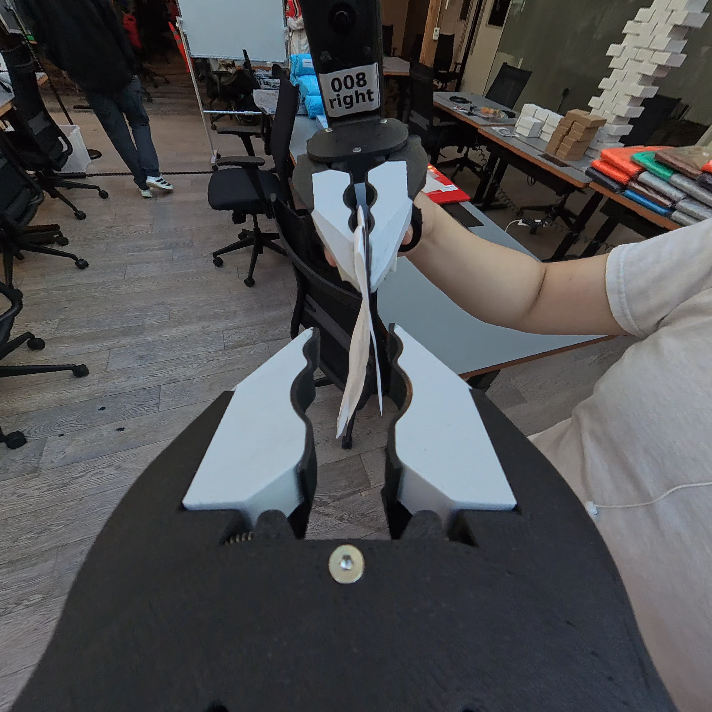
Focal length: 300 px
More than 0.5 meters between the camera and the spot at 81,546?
yes
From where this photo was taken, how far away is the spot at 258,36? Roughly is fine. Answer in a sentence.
That's 2.8 meters.
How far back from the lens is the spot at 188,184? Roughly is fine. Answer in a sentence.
That's 3.1 meters.
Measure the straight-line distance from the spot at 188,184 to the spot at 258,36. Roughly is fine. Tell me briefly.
Roughly 1.5 meters.
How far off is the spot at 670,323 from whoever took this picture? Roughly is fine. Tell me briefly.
0.3 meters.
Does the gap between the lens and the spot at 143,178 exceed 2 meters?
yes
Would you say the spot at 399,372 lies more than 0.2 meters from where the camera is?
no
